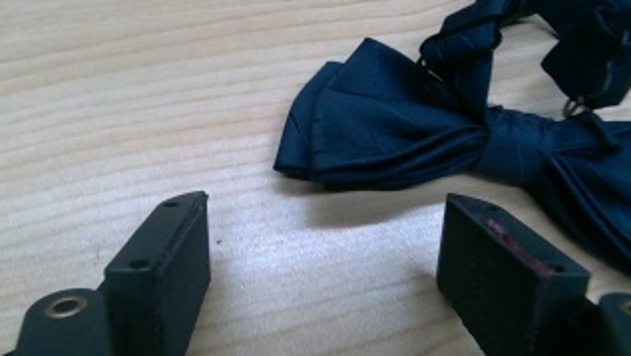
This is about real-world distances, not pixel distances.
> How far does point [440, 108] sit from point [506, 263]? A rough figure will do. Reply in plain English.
Roughly 6 centimeters in a straight line.
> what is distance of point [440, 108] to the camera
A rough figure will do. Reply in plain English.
I'd estimate 12 centimeters.
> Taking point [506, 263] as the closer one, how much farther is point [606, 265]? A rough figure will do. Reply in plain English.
4 centimeters, approximately.
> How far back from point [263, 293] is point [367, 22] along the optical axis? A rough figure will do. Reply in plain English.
The gap is 6 centimeters.
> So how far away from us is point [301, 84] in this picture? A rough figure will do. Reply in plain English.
Estimated at 14 centimeters.
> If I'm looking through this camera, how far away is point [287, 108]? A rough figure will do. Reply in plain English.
Maybe 14 centimeters.
